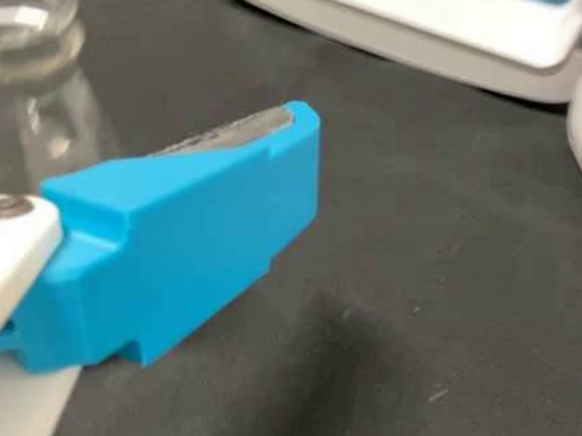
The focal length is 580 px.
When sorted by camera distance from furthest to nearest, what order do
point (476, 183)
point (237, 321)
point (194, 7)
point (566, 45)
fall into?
point (194, 7) → point (566, 45) → point (476, 183) → point (237, 321)

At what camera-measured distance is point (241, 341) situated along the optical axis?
224 mm

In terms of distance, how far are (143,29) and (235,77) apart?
0.243ft

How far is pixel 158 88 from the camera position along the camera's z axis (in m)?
0.333

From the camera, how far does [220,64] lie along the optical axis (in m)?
0.358

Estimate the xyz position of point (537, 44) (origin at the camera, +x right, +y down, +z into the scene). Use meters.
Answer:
(0.153, -0.108, 0.368)

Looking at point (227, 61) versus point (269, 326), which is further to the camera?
point (227, 61)

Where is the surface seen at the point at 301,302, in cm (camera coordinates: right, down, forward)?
(0.4, 3.6, 24.1)

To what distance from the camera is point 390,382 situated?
221mm

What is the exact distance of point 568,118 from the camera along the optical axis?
1.183ft

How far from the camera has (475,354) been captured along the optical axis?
0.769ft

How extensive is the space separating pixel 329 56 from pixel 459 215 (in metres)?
0.150

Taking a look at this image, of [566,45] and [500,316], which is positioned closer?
[500,316]

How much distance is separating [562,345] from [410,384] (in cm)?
7.2

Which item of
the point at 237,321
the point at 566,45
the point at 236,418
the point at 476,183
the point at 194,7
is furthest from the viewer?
the point at 194,7

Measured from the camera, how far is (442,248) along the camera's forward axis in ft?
0.897

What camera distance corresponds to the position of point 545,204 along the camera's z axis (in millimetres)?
305

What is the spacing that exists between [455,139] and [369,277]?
12.1 centimetres

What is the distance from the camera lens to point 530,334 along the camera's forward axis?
24.5cm

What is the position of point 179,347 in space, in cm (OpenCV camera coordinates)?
(-4.3, 5.0, 21.9)

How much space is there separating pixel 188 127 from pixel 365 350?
0.512 feet

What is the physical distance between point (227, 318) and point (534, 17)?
301 mm

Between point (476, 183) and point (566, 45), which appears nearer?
point (476, 183)
